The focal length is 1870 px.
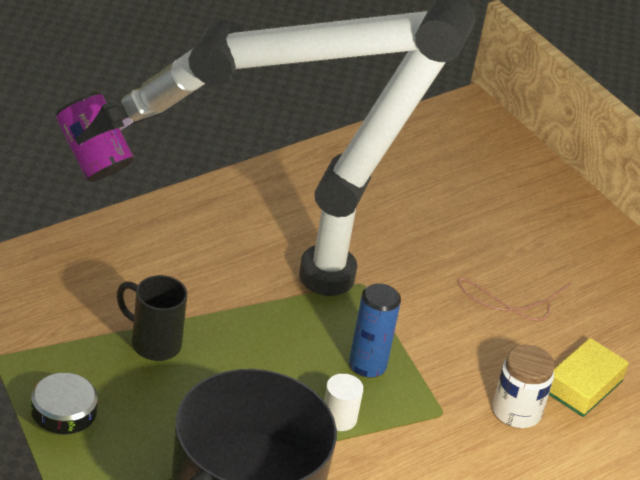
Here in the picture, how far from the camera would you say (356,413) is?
97.08 inches

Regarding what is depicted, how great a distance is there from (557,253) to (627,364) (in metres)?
0.275

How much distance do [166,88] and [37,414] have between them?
47.5cm

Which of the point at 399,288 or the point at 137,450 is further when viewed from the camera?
the point at 399,288

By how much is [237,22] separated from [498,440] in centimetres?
216.1

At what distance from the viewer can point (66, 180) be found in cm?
394.7

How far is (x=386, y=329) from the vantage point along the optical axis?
2.493 m

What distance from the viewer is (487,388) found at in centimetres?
257.2

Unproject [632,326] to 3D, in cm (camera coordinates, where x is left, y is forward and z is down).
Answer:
(-45.3, 270.7, 12.5)

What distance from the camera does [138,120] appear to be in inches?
104.97

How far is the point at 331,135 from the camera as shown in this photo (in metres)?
2.955

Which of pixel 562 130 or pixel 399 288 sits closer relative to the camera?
pixel 399 288

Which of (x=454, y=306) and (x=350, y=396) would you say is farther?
(x=454, y=306)

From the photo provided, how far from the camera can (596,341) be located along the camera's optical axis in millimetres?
2673

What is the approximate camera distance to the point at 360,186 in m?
2.557

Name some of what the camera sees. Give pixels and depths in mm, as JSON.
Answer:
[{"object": "can", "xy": [98, 148], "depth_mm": 2635}, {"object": "jar", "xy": [524, 386], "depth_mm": 2468}]

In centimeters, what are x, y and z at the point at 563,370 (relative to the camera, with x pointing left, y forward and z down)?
(-33.4, 256.2, 17.9)

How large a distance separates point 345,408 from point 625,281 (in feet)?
1.841
